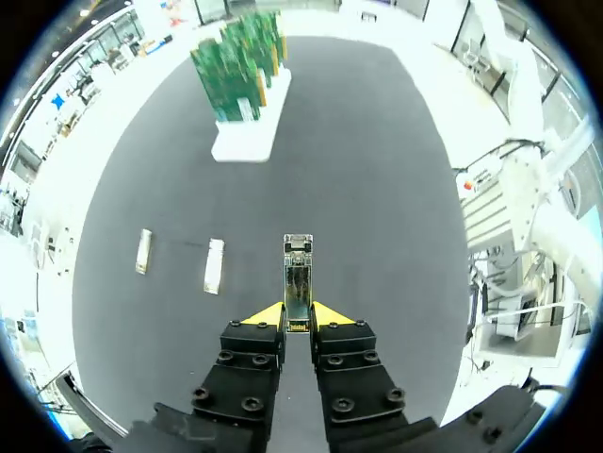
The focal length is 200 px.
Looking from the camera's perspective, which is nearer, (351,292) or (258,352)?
(258,352)

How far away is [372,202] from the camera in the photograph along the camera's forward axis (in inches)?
8.87

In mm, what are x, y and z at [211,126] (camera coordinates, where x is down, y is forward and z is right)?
(-167, 266, -149)

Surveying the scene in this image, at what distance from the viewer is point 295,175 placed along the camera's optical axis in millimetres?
236

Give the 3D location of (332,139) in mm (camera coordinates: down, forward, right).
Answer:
(-126, 255, 40)

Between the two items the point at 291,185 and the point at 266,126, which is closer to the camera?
the point at 291,185

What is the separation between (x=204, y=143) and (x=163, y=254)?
171 mm

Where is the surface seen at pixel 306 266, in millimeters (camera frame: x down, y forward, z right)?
(21, 111, 2)

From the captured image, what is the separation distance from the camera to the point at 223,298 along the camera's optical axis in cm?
19.0

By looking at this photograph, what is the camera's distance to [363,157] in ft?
0.808

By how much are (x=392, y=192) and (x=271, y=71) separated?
0.224 meters

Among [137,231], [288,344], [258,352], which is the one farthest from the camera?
[137,231]

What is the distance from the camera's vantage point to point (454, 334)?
0.558ft

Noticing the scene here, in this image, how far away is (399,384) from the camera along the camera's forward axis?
15.4 centimetres

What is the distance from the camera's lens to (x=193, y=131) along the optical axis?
0.867 ft

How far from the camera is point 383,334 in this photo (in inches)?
6.98

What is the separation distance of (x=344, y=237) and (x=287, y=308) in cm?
12.3

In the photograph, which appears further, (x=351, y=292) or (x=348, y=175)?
(x=348, y=175)

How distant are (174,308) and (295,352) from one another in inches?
5.73

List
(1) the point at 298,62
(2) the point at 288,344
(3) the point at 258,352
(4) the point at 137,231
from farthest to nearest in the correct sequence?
(1) the point at 298,62 → (4) the point at 137,231 → (2) the point at 288,344 → (3) the point at 258,352

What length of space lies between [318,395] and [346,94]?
44.3 cm

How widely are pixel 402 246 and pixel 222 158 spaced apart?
0.254m

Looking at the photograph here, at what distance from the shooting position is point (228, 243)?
209 mm
